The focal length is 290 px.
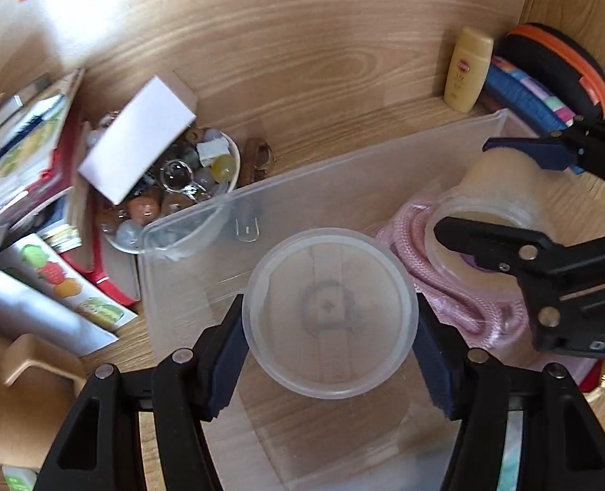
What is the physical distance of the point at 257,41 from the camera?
17.5cm

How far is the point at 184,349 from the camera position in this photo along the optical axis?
0.082 metres

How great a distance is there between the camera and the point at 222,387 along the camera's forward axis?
0.257ft

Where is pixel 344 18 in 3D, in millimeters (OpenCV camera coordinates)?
(30, -187, 183)

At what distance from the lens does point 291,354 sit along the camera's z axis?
3.78 inches

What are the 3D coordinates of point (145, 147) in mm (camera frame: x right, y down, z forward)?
(-86, -51, 132)

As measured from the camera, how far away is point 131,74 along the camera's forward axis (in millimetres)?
150

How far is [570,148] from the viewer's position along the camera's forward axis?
0.096m

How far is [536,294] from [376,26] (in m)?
0.248

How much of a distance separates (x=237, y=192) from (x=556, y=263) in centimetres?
14.0

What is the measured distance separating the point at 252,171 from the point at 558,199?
301 mm

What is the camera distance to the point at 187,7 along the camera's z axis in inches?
5.18

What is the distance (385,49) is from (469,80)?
4.07 inches

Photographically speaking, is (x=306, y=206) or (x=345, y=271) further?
(x=306, y=206)

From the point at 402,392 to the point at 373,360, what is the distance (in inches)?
3.13

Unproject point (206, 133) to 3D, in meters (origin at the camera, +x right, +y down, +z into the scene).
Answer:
(-0.068, -0.076, 0.182)

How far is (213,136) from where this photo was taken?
181 mm

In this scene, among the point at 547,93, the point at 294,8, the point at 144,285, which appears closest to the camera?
the point at 144,285

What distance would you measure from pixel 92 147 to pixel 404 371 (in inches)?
8.63

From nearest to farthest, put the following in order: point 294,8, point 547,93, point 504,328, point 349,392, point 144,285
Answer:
point 349,392 → point 144,285 → point 504,328 → point 294,8 → point 547,93

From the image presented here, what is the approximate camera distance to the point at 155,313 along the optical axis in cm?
10.8

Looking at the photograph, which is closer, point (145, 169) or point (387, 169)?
point (145, 169)

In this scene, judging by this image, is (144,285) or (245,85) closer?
(144,285)
